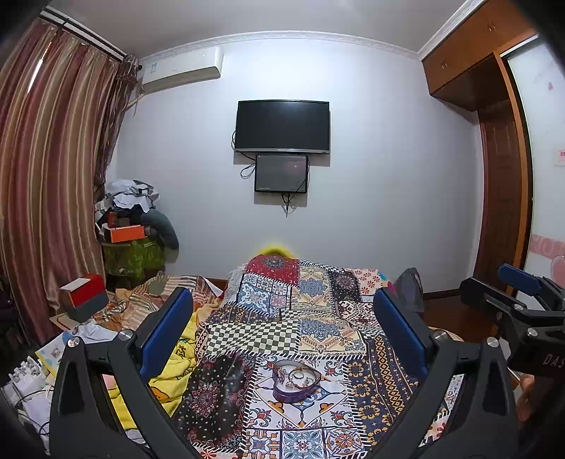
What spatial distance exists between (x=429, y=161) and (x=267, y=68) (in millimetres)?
1674

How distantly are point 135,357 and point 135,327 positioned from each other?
0.853 meters

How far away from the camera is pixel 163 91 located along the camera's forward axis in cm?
158.6

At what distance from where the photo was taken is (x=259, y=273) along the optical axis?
931 mm

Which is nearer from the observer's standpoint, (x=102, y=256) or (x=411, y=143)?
(x=102, y=256)

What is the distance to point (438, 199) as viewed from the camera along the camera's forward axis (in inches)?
63.94

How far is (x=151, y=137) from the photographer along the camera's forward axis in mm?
1654

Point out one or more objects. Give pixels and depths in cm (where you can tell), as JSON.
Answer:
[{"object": "box", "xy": [295, 381], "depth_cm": 35.3}, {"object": "patchwork quilt", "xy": [317, 317]}]

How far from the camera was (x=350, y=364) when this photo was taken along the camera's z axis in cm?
41.9

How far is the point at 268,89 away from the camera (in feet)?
5.127

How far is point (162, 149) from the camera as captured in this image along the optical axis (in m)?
1.667

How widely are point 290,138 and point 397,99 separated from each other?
109.3cm

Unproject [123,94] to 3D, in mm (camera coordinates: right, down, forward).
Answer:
(-1636, -1357, 1439)

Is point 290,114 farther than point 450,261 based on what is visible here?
No

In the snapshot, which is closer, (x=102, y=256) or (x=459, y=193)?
(x=102, y=256)

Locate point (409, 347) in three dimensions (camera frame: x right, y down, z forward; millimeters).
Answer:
(58, 55, 76)

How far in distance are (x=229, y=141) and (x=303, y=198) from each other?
768mm

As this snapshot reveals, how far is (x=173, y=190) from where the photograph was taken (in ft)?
5.622
